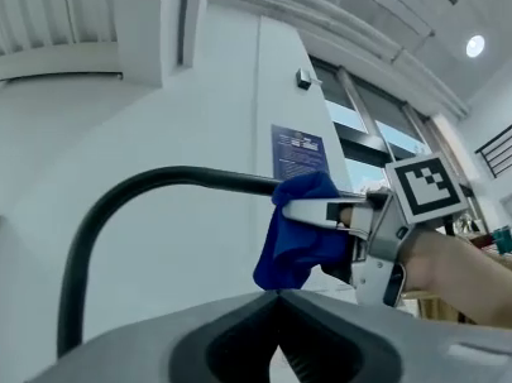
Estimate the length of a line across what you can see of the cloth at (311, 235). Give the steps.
True size ≈ 10.1 cm
Endpoints: (270, 225), (353, 245)
Size in the image = √((353 - 270)² + (245 - 225)²) = 85 px
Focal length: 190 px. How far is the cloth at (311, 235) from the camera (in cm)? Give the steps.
Depth = focal length · true size / size in the image = 190 · 10.1 / 85 = 22.6 cm
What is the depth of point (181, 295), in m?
0.51
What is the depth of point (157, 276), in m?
0.50
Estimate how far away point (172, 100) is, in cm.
81.5
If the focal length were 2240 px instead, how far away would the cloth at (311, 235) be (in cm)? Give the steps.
Depth = focal length · true size / size in the image = 2240 · 10.1 / 85 = 266.2 cm
